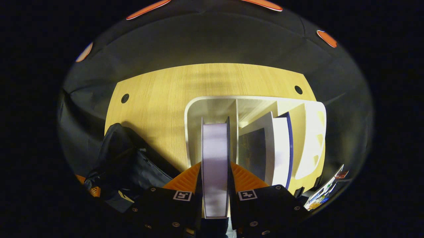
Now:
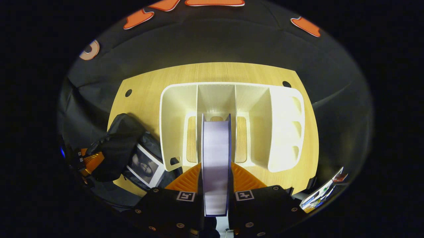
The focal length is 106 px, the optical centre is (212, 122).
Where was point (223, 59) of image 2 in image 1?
[236, 60]
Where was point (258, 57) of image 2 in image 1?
[273, 60]
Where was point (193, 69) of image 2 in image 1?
[203, 71]
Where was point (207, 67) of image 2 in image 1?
[218, 69]
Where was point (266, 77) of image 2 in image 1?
[279, 82]
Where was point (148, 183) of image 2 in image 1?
hidden
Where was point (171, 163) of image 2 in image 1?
hidden
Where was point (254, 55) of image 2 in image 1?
[270, 58]
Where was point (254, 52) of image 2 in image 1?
[271, 55]
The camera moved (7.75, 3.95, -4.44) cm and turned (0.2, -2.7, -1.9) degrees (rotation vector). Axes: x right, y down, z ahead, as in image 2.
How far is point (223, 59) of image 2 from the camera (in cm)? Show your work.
Same point in image 1: (236, 60)
Lens distortion: too large to triangulate
Estimated depth ≈ 40.8 cm
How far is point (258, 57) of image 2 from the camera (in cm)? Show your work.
Same point in image 1: (273, 60)
Lens distortion: too large to triangulate
Estimated depth ≈ 35.0 cm
